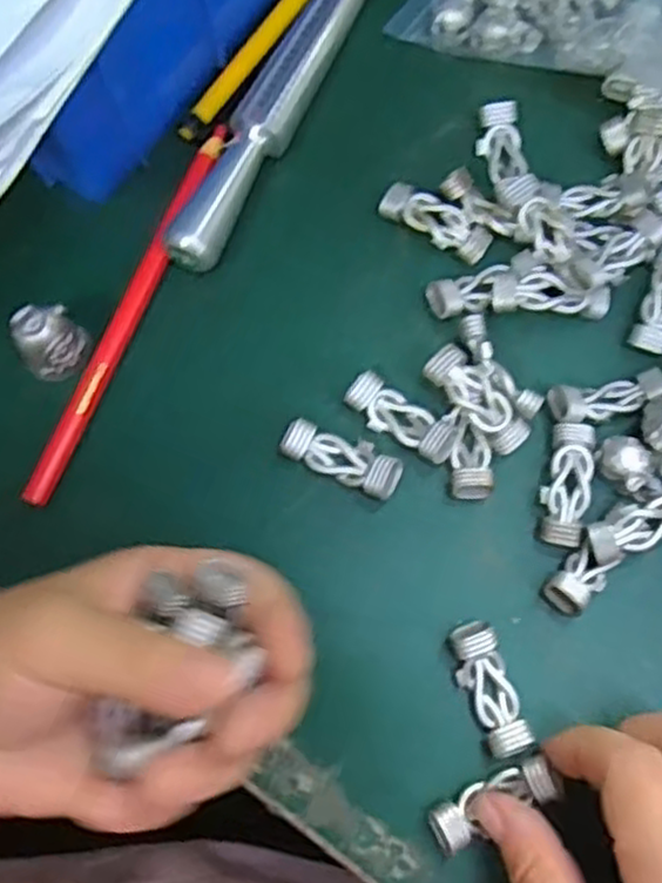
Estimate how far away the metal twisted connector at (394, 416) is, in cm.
30.5
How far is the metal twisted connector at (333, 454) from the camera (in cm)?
30.1
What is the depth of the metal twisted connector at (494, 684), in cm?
28.3
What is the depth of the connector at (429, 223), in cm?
32.5
